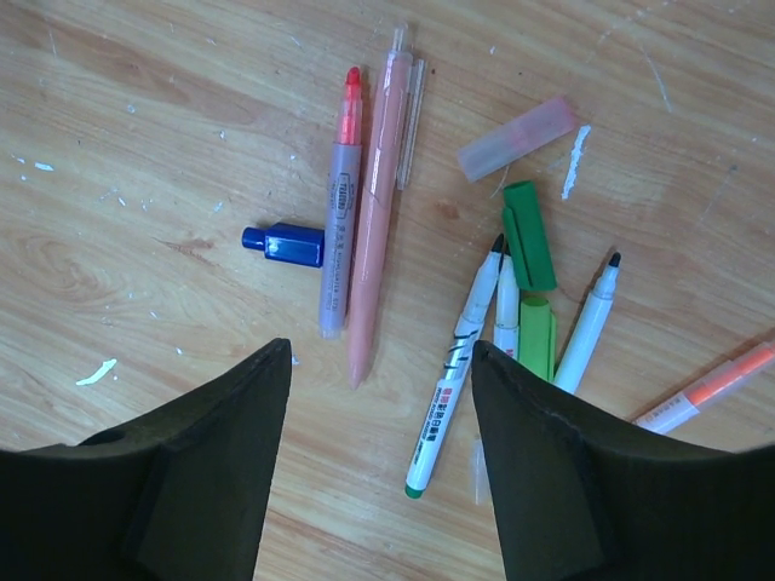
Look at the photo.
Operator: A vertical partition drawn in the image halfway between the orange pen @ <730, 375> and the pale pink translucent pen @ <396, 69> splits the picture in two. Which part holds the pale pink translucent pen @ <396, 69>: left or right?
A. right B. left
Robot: B
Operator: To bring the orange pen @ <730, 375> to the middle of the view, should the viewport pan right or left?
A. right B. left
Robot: A
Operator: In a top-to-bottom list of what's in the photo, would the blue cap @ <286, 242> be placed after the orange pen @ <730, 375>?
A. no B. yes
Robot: A
